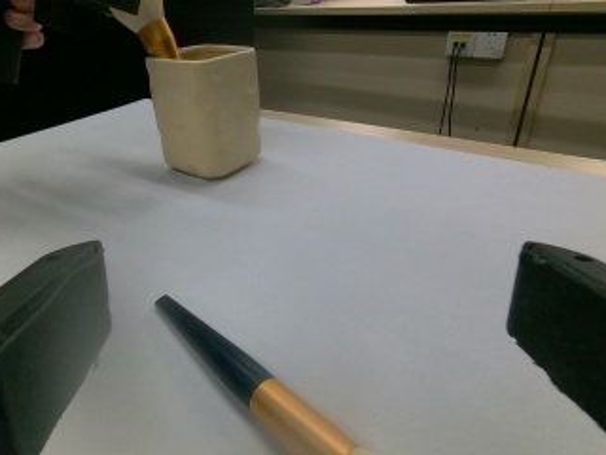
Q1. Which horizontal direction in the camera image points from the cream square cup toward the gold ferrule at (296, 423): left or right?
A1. Right

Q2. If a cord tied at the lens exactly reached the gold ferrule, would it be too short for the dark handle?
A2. Yes

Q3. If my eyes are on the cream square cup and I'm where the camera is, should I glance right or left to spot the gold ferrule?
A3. Right

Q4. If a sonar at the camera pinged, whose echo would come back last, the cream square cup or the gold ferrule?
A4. The cream square cup

